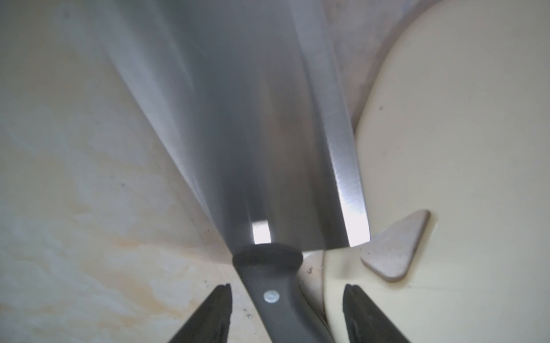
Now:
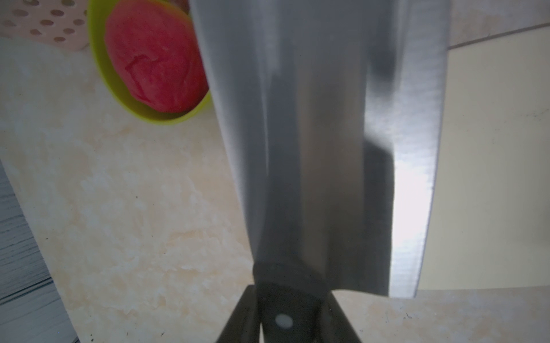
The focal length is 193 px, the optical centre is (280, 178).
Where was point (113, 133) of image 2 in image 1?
out of view
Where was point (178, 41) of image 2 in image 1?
out of view
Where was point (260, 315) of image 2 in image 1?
on the gripper
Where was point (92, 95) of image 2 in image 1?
out of view
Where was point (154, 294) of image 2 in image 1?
out of view
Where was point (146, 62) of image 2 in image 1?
out of view
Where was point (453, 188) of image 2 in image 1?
[490, 265]
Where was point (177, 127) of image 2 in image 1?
out of view
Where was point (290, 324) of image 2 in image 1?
on the gripper
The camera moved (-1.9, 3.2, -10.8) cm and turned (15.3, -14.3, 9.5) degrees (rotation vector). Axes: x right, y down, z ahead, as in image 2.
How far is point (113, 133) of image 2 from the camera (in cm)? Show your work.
Same point in image 1: out of view, so can't triangulate
Depth by eye ≈ 21.7 cm
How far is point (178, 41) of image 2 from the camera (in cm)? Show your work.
Same point in image 1: out of view, so can't triangulate
Depth by eye ≈ 12.0 cm
